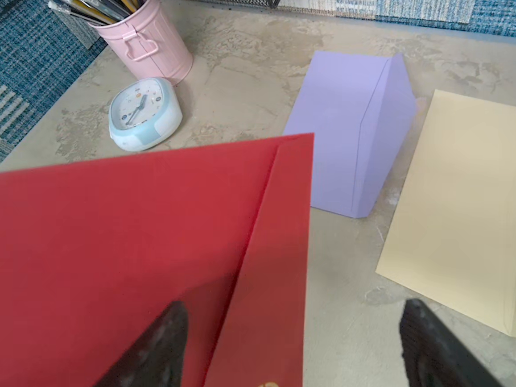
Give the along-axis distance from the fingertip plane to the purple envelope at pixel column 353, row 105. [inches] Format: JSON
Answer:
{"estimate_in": 12.2}
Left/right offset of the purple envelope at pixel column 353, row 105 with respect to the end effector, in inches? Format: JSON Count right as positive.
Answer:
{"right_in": 2.9}
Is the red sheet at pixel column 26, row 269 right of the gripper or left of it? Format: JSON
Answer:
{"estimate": "left"}
